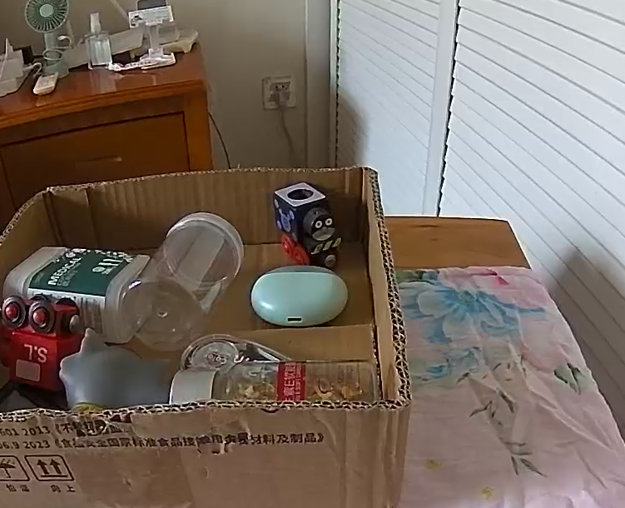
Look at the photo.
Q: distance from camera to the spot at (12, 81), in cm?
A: About 121.6 centimeters
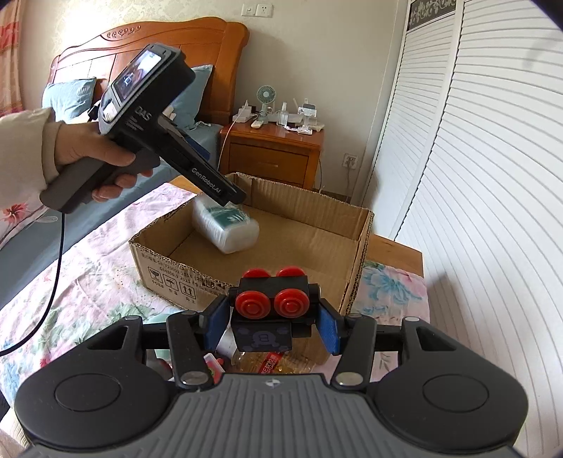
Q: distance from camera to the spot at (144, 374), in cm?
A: About 5.4 centimeters
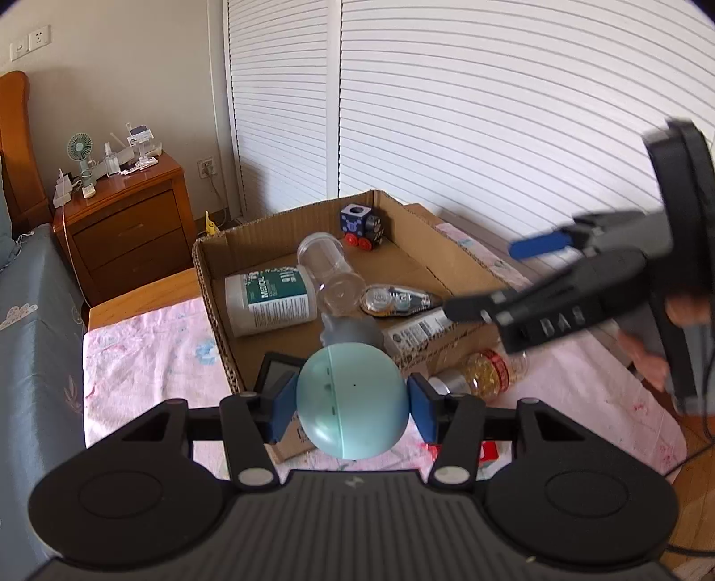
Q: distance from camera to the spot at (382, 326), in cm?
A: About 33.3 centimeters
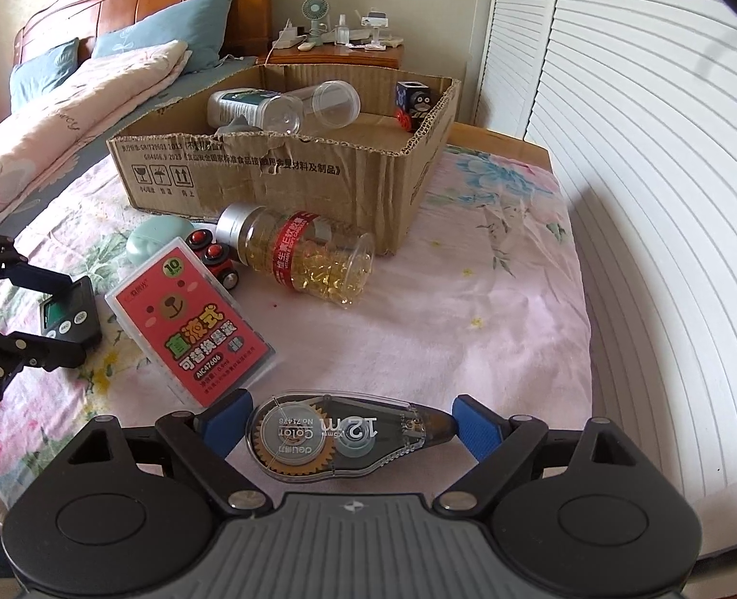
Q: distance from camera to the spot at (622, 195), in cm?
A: About 34.7 centimeters
